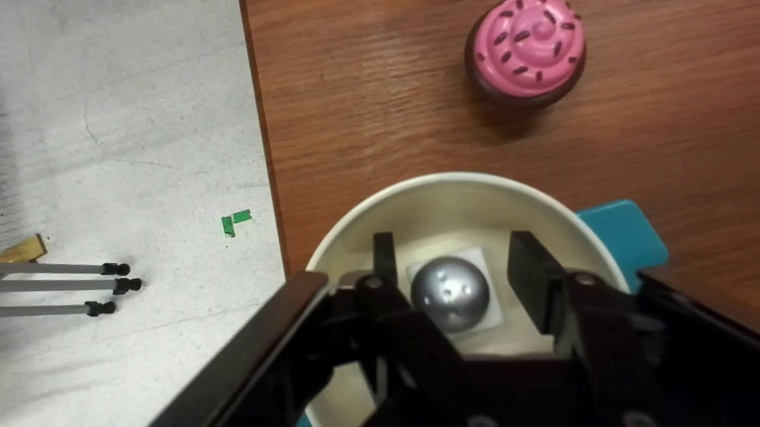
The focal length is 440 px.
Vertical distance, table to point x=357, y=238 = 48 mm
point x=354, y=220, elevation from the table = 56 mm
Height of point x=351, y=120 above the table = 0 mm
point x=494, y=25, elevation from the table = 42 mm
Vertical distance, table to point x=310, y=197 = 0 mm
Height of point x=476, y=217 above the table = 33 mm
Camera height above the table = 222 mm
